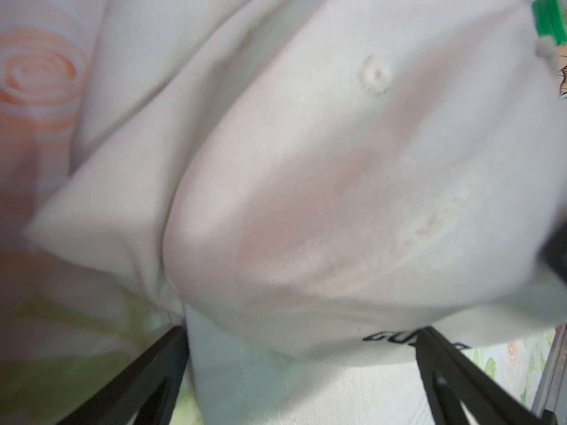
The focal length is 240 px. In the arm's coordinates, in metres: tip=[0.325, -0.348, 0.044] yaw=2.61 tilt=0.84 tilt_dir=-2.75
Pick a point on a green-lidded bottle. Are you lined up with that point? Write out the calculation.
Green-lidded bottle: pixel (556, 15)
Going straight down, the gripper lands at: (264, 318)
Offset right in the picture ~ 0.194 m
Offset up in the picture ~ 0.200 m
Picture right, in the arm's axes = (cos(yaw), sin(yaw)) = (cos(2.61), sin(2.61)) = (-0.862, 0.507)
Picture up, in the arm's axes = (-sin(yaw), cos(yaw)) = (-0.507, -0.862)
Move = offset right * picture right + offset up * picture up = 0.194 * (-0.862, 0.507) + 0.200 * (-0.507, -0.862) = (-0.269, -0.074) m
Goal = tip + move = (0.325, -0.348) + (-0.269, -0.074) = (0.056, -0.422) m
Distance to move = sqrt((-0.269)**2 + (-0.074)**2) = 0.279 m
Lined up (within 0.02 m)? 0.279 >= 0.02, so no
